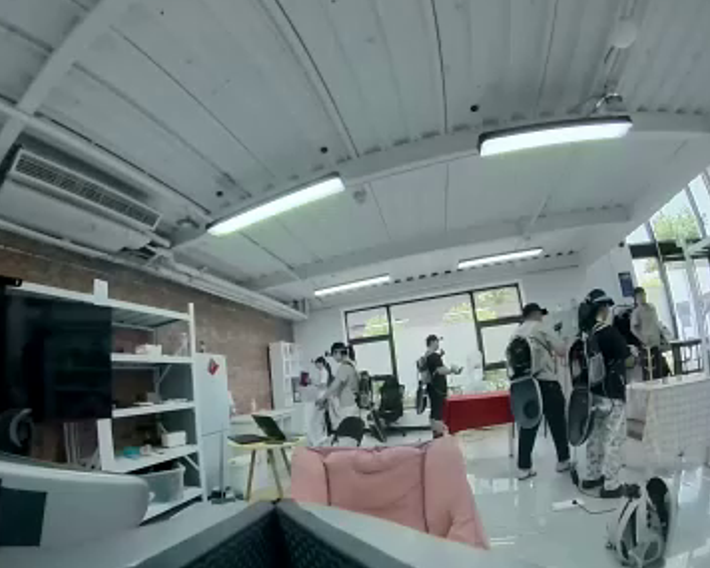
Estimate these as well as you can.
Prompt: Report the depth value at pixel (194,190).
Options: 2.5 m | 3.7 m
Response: 2.5 m

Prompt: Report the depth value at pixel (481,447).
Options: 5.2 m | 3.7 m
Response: 3.7 m

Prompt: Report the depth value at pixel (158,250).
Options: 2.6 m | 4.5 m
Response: 2.6 m

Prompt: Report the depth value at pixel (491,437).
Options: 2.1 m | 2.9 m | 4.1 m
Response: 4.1 m

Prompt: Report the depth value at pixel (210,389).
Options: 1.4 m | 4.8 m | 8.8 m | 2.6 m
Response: 2.6 m

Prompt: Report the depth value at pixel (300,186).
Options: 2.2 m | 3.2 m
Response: 2.2 m

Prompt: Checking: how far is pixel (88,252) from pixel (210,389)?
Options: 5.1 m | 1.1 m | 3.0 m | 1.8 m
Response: 1.8 m

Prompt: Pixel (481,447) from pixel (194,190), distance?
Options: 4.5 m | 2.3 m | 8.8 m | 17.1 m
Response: 4.5 m

